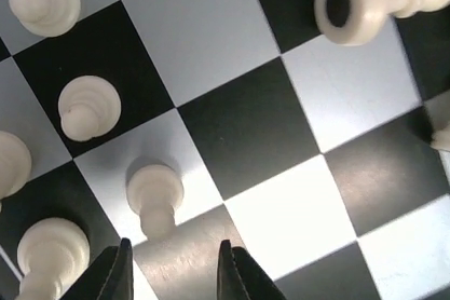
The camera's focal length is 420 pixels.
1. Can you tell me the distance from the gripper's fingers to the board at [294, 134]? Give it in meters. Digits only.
0.050
